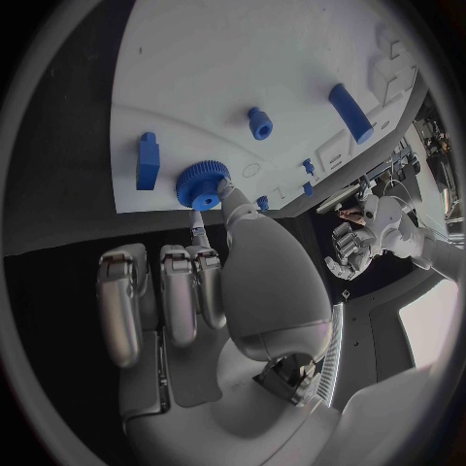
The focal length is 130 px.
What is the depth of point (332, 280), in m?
2.341
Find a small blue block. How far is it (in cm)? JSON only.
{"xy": [148, 169], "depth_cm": 6.2}
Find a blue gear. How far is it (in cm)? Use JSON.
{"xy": [196, 188], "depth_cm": 12.0}
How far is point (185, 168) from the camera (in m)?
0.109
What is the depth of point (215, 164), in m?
0.114
